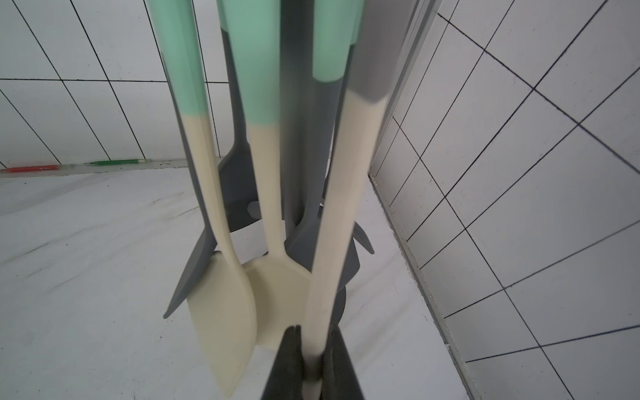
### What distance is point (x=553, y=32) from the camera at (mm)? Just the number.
239

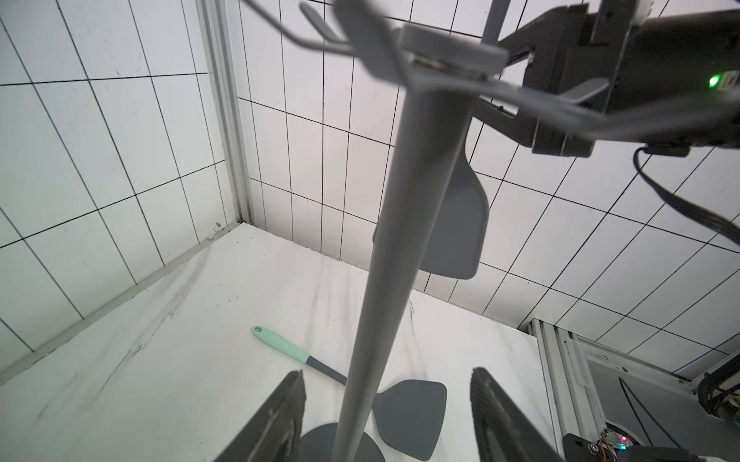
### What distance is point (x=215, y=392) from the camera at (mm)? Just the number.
342

